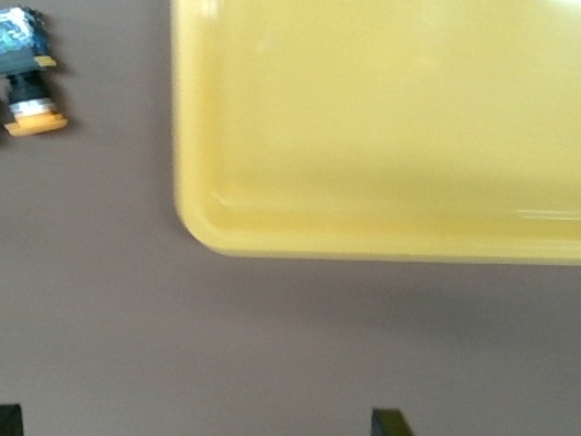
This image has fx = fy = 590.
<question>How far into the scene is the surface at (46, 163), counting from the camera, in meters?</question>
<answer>It's roughly 0.418 m from the lens.</answer>
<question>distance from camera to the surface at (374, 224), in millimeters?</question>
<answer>429 mm from the camera.</answer>
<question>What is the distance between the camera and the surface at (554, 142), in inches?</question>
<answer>It's 16.7 in away.</answer>
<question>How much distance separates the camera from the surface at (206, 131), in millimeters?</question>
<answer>Close to 409 mm.</answer>
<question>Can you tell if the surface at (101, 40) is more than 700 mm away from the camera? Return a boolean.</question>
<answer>False</answer>
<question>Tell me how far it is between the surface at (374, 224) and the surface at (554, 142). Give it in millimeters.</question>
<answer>The distance is about 137 mm.</answer>
